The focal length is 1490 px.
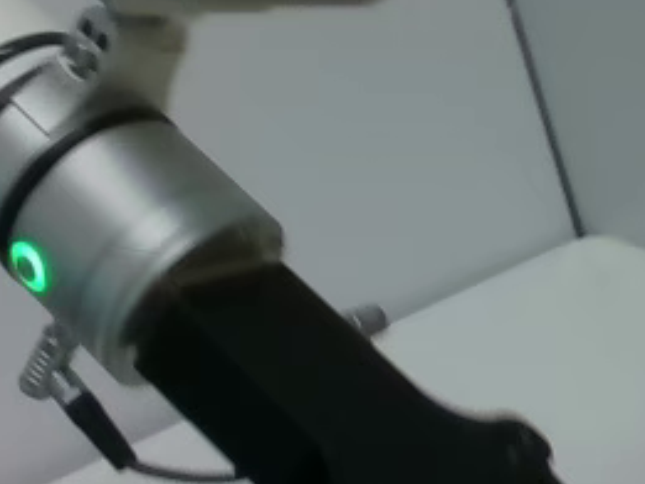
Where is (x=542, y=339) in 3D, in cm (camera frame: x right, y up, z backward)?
(12.6, -5.7, -85.8)

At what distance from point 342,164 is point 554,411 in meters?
0.256

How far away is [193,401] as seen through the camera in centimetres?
40.6

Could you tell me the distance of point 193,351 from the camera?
403 millimetres

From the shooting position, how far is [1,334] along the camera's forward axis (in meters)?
0.897

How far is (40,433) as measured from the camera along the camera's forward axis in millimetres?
916

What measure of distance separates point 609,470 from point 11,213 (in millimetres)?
352

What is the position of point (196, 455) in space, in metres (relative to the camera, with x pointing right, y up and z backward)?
(-0.070, -0.121, -0.877)

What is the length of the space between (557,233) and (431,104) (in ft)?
0.440

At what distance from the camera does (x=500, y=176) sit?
0.994m

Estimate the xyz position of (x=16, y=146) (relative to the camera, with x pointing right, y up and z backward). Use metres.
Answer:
(-0.084, 0.027, -0.429)

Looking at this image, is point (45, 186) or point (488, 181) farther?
point (488, 181)

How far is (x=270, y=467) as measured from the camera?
15.42 inches

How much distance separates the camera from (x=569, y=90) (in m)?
0.955

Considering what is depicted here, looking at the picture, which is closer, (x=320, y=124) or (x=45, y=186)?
(x=45, y=186)

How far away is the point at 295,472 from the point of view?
0.386 meters

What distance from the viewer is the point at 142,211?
415mm

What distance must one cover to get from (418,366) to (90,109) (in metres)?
0.483

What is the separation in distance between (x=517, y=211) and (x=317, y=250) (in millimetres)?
145

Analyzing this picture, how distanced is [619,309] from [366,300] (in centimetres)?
18.1
